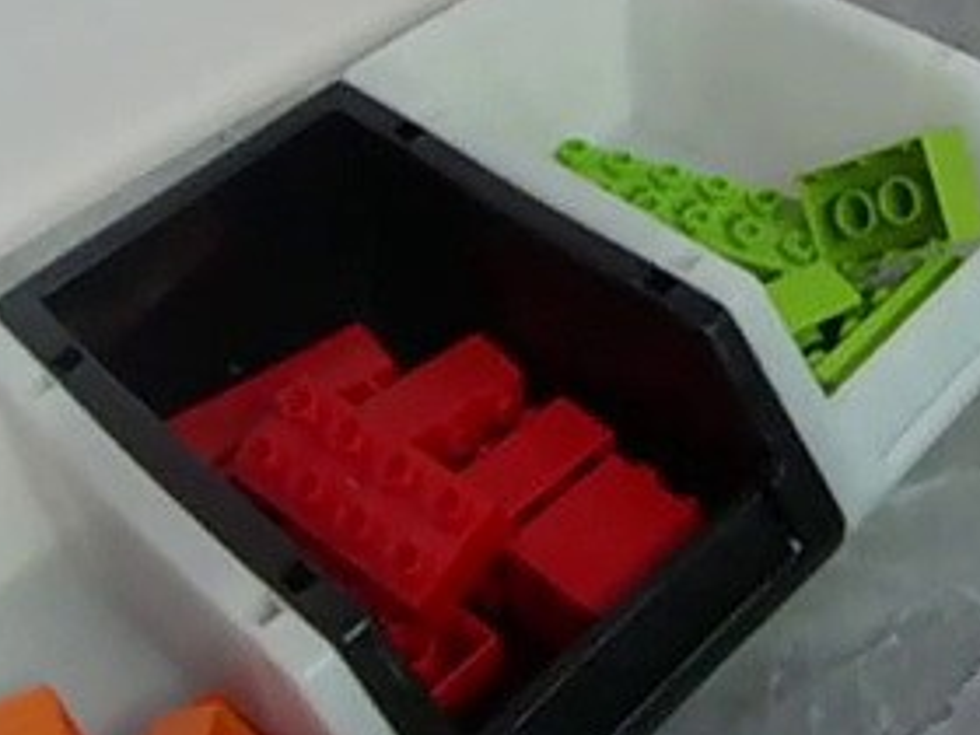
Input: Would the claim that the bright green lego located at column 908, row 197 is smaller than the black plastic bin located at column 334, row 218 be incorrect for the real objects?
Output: no
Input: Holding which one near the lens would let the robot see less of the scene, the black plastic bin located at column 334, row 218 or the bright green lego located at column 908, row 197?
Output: the black plastic bin
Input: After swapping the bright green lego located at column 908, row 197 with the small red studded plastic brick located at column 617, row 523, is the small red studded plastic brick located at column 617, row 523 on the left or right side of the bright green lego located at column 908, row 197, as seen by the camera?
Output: right
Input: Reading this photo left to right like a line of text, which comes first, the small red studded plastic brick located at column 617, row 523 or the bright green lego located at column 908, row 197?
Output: the small red studded plastic brick
